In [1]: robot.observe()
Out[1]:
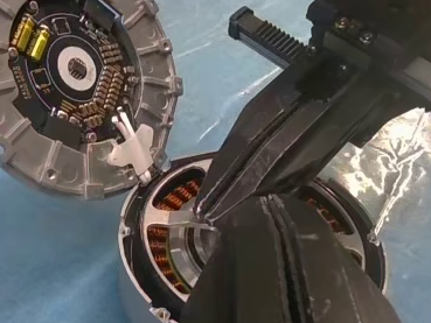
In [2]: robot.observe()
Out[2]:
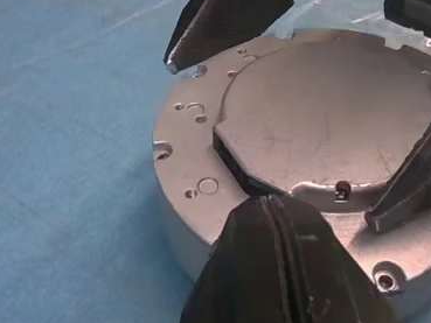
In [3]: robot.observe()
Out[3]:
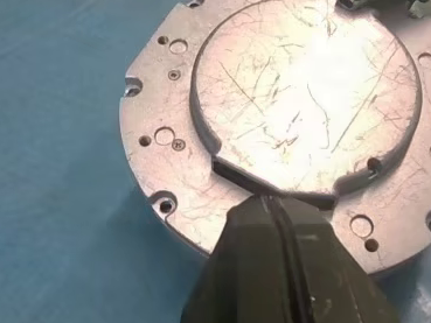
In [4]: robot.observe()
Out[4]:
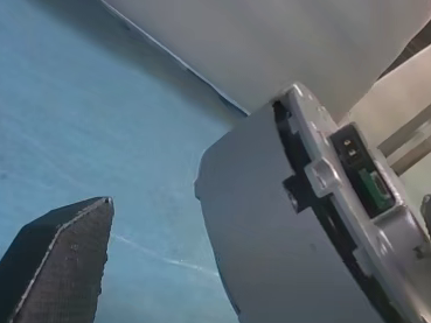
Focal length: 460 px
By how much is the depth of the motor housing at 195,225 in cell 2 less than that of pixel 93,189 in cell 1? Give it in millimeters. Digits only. 45
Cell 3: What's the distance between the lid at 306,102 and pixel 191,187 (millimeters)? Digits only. 35
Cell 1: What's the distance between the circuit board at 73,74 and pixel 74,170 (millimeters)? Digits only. 33
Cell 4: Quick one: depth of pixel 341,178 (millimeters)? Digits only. 94
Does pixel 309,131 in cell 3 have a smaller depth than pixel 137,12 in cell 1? Yes.
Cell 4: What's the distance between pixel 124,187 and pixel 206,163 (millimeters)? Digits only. 176
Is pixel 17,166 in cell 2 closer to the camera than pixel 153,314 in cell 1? No.
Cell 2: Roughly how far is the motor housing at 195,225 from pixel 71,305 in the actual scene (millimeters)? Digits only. 49
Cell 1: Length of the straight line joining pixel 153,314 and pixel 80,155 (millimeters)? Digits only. 56
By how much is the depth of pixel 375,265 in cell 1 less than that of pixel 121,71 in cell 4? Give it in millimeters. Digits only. 277
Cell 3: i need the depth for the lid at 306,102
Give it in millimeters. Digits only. 112
